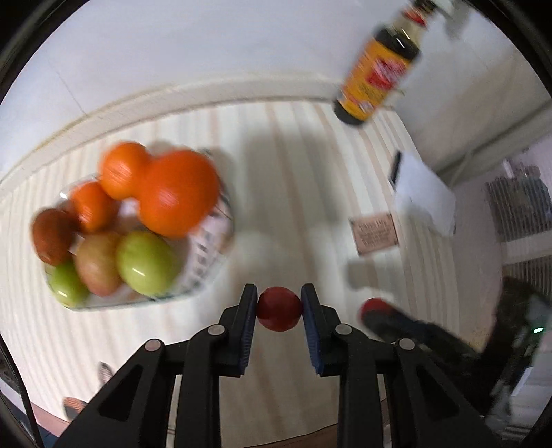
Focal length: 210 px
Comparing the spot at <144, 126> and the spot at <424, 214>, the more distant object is the spot at <424, 214>.
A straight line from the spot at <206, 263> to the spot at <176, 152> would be 10.4 centimetres long.
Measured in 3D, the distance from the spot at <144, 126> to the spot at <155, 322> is 26.1 centimetres.
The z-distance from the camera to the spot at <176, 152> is 15.5 centimetres.
